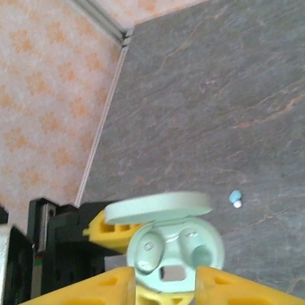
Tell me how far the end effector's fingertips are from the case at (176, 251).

69 millimetres

